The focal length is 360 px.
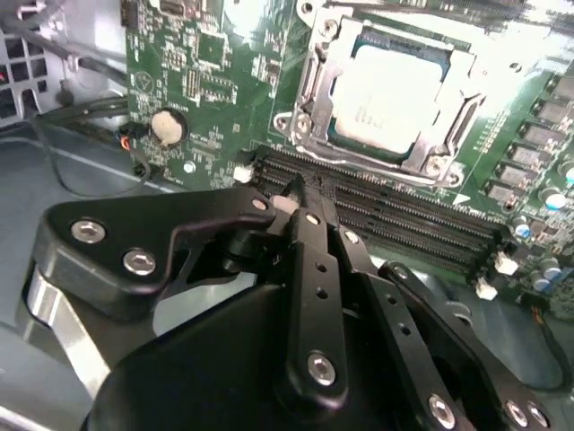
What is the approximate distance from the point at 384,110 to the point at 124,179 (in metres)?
0.167

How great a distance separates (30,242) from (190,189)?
0.307 feet

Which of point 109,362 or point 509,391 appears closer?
point 109,362

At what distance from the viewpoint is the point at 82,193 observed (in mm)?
213

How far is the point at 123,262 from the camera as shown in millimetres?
67

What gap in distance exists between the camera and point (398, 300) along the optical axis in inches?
3.75

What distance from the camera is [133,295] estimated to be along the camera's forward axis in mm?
65

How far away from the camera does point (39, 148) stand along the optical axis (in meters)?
0.238

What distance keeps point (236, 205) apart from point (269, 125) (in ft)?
0.337

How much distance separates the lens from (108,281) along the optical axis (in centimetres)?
6.4

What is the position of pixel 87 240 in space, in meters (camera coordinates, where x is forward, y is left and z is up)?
(0.068, 0.038, -0.005)

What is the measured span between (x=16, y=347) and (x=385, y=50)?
7.42 inches

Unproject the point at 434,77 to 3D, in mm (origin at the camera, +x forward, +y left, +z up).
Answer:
(154, -65, 59)

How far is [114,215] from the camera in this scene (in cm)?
7.7

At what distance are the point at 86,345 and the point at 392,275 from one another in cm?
8.8

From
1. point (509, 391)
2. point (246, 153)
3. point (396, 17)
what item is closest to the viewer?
point (509, 391)

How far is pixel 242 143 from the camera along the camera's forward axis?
20.6 cm

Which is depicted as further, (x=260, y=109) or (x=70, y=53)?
(x=70, y=53)

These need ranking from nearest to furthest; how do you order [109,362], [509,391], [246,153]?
[109,362], [509,391], [246,153]

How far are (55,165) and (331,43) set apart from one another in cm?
18.3

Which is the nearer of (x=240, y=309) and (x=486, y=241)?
(x=240, y=309)

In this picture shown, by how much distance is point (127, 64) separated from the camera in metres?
0.201

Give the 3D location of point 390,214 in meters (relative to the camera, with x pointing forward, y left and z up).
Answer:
(0.201, -0.059, 0.000)
